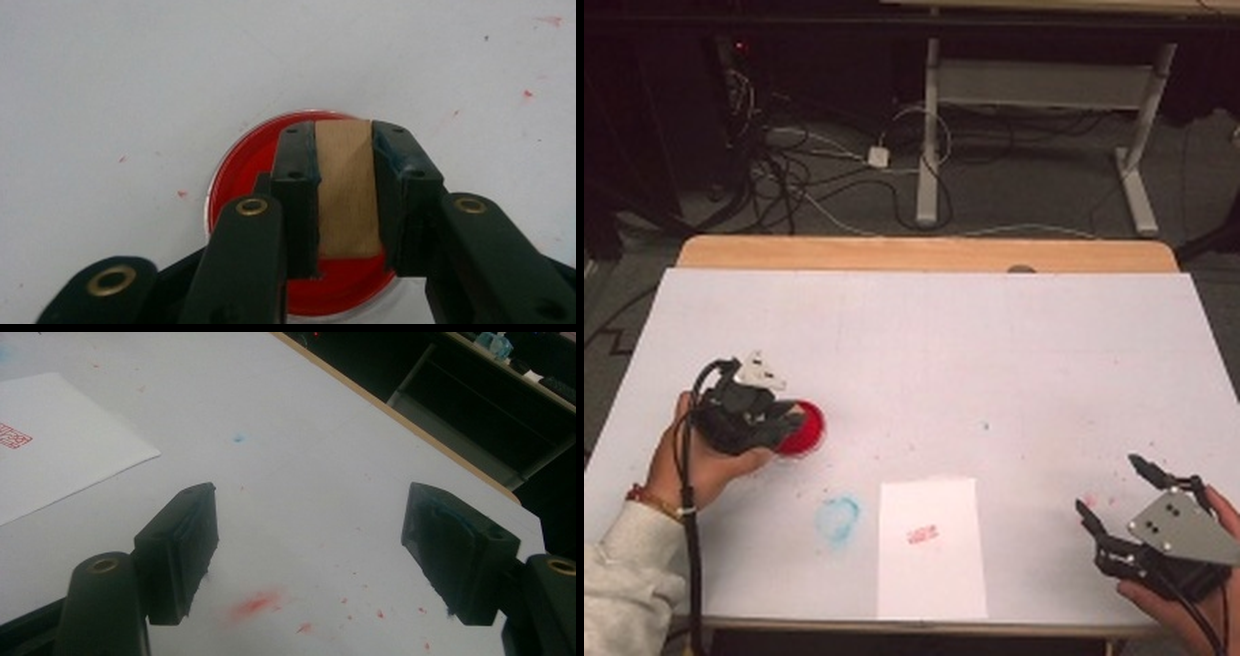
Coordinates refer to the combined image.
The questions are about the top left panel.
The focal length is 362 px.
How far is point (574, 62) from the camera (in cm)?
16.3
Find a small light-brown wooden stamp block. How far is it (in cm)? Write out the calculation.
Pixel: (346, 184)
Edges: (347, 119), (351, 258)
Size in pixels = √((351 - 347)² + (258 - 119)²) = 139 px
Actual size ≈ 3.9 cm
Depth = focal length · actual size / size in pixels = 362 · 3.9 / 139 = 10.2 cm
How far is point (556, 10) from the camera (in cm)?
17.2
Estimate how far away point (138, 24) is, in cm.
17.9
